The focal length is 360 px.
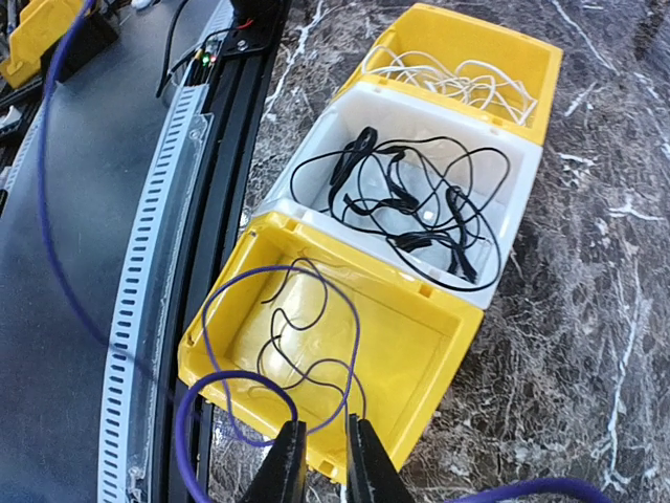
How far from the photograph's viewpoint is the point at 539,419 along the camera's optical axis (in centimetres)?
21.6

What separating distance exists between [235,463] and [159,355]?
0.115 meters

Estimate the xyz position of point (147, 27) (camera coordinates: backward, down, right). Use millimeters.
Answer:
(-490, -392, -312)

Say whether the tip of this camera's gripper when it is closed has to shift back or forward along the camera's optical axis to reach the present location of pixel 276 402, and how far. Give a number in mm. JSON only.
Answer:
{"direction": "forward", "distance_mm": 128}

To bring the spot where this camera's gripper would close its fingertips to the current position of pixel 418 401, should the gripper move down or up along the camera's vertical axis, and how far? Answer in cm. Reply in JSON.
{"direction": "down", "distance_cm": 2.9}

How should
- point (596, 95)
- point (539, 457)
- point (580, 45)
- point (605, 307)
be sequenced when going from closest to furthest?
point (539, 457) < point (605, 307) < point (596, 95) < point (580, 45)

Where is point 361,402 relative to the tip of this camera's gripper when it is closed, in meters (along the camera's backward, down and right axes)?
(-0.152, 0.058, 0.026)

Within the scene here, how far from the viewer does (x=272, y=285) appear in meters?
0.288

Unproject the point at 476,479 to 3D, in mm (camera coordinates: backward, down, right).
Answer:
(-212, 167, 112)

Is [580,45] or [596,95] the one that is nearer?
[596,95]

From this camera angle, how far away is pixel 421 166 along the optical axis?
28.3 centimetres

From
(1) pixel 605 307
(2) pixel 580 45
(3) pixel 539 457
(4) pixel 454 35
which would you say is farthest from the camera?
(2) pixel 580 45

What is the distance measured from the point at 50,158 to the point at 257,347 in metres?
0.449

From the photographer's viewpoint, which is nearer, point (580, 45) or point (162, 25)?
point (580, 45)

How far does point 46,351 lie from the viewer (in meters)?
0.314

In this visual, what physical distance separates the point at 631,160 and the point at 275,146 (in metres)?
0.366

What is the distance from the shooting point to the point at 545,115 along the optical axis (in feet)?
0.691

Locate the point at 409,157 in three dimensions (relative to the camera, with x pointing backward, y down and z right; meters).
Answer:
(-0.285, -0.078, 0.070)

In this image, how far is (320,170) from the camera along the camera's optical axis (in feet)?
0.942

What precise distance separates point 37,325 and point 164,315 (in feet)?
0.675

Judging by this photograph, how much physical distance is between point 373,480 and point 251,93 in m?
0.392

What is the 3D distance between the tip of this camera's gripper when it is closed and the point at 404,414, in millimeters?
136

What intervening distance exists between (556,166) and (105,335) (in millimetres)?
463

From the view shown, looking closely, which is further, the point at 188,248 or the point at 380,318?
the point at 188,248

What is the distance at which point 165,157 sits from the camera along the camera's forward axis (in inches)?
14.24

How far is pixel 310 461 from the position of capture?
17.1cm

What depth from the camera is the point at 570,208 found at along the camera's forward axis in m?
0.263
